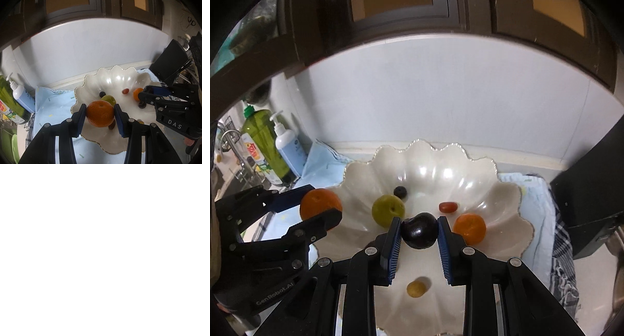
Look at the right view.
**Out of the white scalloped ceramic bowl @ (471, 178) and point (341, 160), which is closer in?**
Looks like the white scalloped ceramic bowl @ (471, 178).

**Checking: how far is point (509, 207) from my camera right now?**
Point (509, 207) sits about 18.6 centimetres away.

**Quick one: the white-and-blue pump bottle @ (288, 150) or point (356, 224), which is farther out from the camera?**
I'd go with the white-and-blue pump bottle @ (288, 150).

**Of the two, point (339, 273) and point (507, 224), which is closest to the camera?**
The closer one is point (339, 273).

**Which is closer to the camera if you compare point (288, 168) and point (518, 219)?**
Point (518, 219), I think.

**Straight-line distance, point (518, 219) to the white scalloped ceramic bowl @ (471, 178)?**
9.8 centimetres or so.

